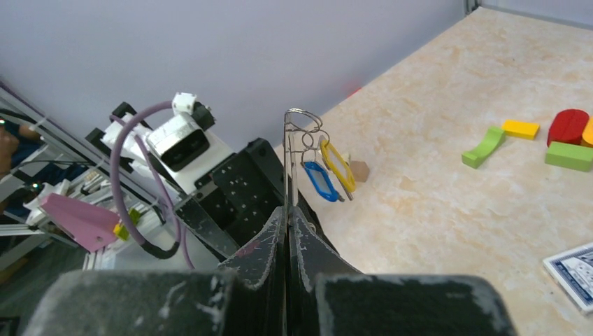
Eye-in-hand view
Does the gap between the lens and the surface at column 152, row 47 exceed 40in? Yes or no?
No
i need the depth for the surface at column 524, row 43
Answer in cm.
62.6cm
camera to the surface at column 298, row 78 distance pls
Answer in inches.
30.6in
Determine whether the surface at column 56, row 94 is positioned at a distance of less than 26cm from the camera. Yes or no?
No
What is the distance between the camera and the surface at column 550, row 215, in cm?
41.6cm
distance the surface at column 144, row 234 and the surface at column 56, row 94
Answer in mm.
403mm
